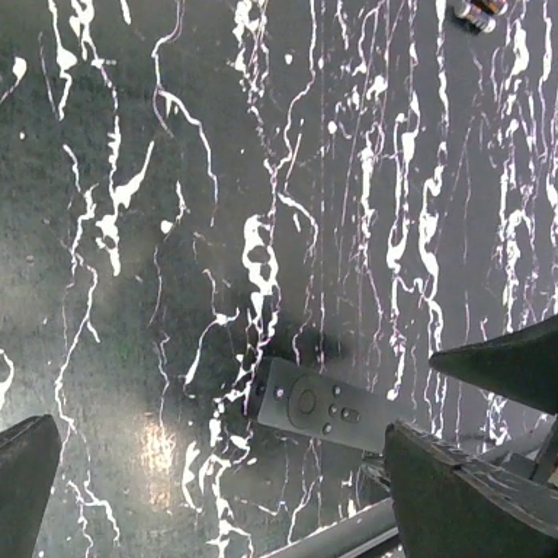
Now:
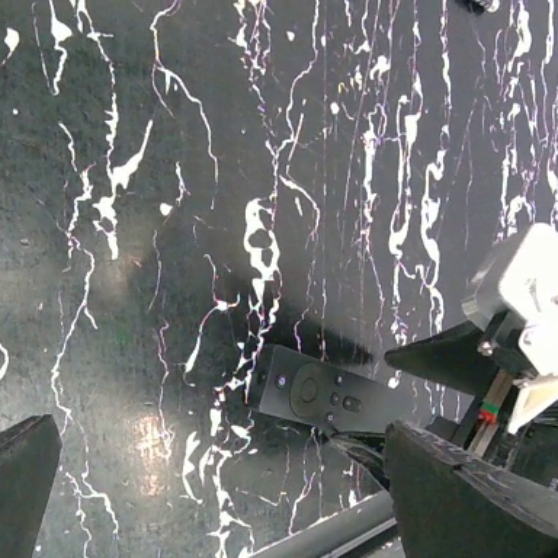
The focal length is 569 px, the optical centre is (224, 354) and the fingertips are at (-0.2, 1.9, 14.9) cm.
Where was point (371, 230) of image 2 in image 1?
[369, 245]
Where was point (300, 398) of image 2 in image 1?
[298, 410]
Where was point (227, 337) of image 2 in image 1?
[226, 350]
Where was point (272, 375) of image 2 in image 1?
[270, 387]
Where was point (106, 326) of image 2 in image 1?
[108, 339]
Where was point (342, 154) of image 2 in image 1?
[339, 172]
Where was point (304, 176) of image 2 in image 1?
[302, 193]
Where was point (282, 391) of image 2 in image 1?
[280, 403]
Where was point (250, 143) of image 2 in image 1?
[249, 162]
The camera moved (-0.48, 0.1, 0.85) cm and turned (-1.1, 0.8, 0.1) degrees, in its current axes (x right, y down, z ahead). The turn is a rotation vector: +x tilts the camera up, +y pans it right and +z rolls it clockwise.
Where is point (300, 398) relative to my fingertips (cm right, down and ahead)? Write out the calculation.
In image 1: (298, 410)
Lens distortion: small
Corrected for the turn = (298, 410) rotated by (1.1, -0.8, -0.1) degrees = (290, 399)
Parallax in x = 290 - 300 = -10 px
Pixels from centre = 290 - 224 = 66 px
Depth = (focal length * move right - pixels from centre * move ahead) / parallax = (569 * (-0.48) - 66 * 0.85) / (-10) = (-273.12 - 56.1) / (-10) = -329.22 / (-10) = 32.9 cm
Right of the camera = (x - centre x) * depth / focal length = (300 - 224) * 32.9 / 569 = 4.4 cm
Down from the camera = (y - centre y) * depth / focal length = (398 - 354) * 32.9 / 569 = 2.5 cm
From the fingertips = (right, down, depth) - fingertips = (4.4, 2.5, 32.9) - (-0.2, 1.9, 14.9) = (4.6, 0.6, 18.0) cm
Is that point where the fingertips would close? no
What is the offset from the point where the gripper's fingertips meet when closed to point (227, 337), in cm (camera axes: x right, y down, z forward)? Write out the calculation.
In image 1: (226, 350)
Lens distortion: small
Corrected for the turn = (226, 350) rotated by (1.1, -0.8, -0.1) degrees = (218, 339)
Parallax in x = 218 - 227 = -9 px, too small to triangulate
Depth ≈ 29.9 cm
Right of the camera = (x - centre x) * depth / focal length = (227 - 224) * 29.9 / 569 = 0.2 cm
Down from the camera = (y - centre y) * depth / focal length = (337 - 354) * 29.9 / 569 = -0.9 cm
From the fingertips = (right, down, depth) - fingertips = (0.2, -0.9, 29.9) - (-0.2, 1.9, 14.9) = (0.4, -2.8, 15.0) cm
Is that point where the fingertips would close? no
